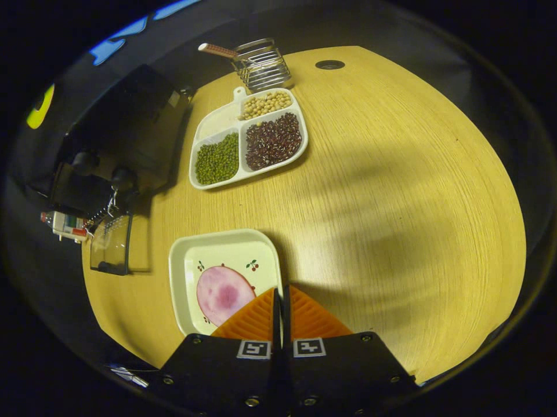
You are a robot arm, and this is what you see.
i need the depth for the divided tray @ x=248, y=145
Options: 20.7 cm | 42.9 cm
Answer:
20.7 cm
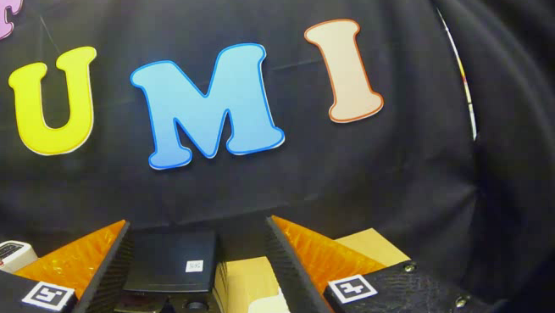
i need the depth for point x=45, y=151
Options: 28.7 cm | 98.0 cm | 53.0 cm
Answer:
53.0 cm
